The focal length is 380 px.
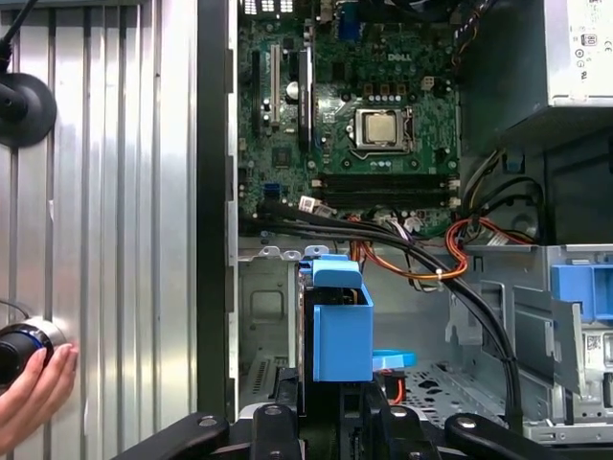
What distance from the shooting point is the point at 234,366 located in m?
0.26

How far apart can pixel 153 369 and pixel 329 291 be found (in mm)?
362

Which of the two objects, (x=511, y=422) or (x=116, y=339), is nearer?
(x=511, y=422)

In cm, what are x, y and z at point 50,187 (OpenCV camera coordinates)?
(-29.0, -5.4, 42.3)

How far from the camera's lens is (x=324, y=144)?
1.360 feet

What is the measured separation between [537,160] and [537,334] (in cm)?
23.8

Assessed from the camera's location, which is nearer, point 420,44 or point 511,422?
point 511,422

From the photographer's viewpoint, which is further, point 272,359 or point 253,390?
point 272,359

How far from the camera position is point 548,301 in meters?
0.27

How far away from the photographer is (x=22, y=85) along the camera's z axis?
0.41m

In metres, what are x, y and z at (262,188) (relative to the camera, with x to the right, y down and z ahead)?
(-0.047, -0.050, 0.407)

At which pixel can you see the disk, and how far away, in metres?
[341, 332], 0.120 metres

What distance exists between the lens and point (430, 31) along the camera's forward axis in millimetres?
423

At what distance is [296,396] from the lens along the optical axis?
0.13 metres

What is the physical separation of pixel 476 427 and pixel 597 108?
0.965 feet

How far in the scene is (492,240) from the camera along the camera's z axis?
1.247ft

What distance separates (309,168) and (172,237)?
0.17m

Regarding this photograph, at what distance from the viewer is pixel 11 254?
1.364 ft
